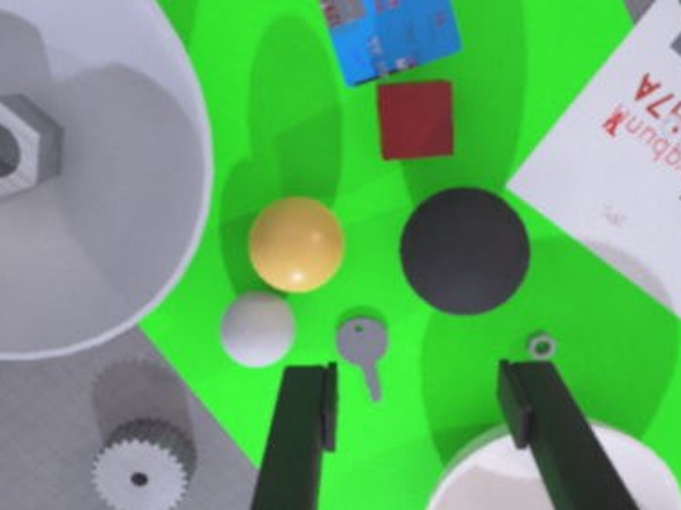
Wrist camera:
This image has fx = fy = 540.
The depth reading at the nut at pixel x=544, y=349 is 11.0 in.
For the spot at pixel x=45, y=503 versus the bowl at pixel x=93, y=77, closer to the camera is the bowl at pixel x=93, y=77.
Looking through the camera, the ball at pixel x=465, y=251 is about 8.2 in away.
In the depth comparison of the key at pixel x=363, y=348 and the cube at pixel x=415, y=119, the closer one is the cube.
